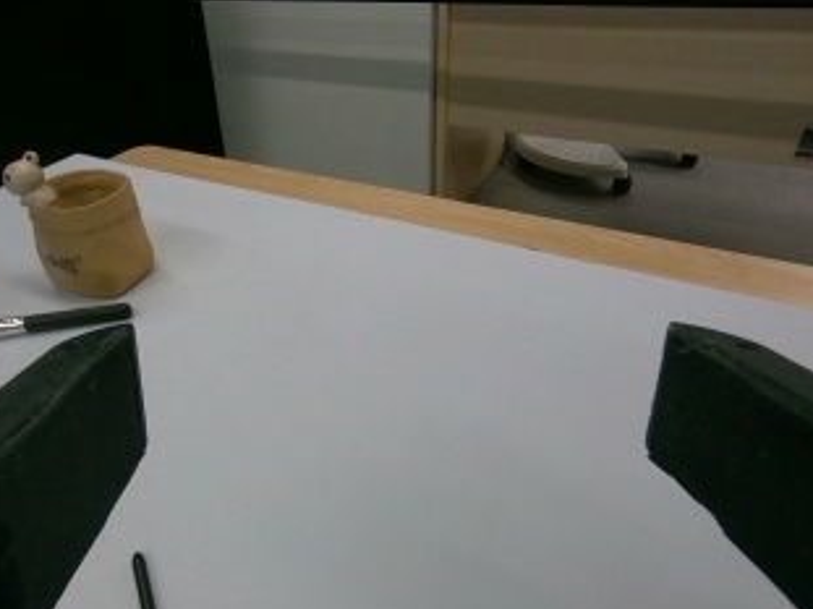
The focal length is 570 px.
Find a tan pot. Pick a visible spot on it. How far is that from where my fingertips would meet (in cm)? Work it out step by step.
Where the fingertips would meet: pixel (388, 343), depth ≈ 11.2 cm
Tan pot: pixel (90, 228), depth ≈ 39.5 cm
Forward = object depth - fingertip depth = 39.5 - 11.2 = 28.3 cm
Right of the fingertips ≈ -18.6 cm
Down from the fingertips ≈ -6.3 cm
Straight-line distance = √(forward² + right² + down²) = √(28.3² + (-18.6)² + (-6.3)²) = 34.4 cm
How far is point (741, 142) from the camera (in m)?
1.232
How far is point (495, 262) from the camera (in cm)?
43.6
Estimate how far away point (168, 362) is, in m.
0.367
